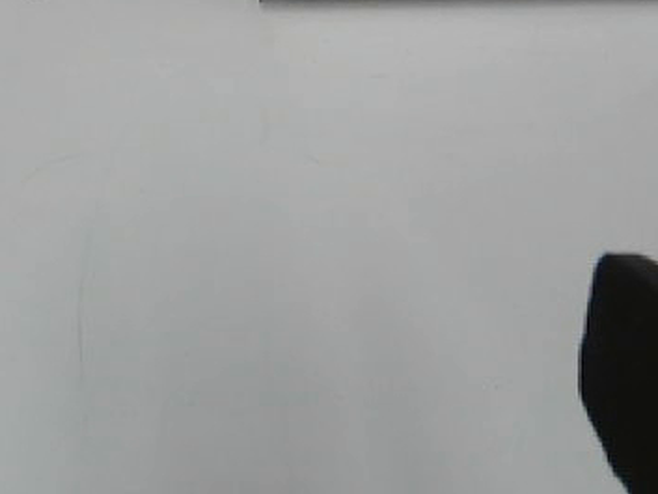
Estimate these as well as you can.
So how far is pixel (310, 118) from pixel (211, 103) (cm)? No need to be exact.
5 centimetres
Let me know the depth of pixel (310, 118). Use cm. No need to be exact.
49 centimetres
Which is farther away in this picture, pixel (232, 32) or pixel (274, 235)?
pixel (232, 32)
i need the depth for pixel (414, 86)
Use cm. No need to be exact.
51 centimetres
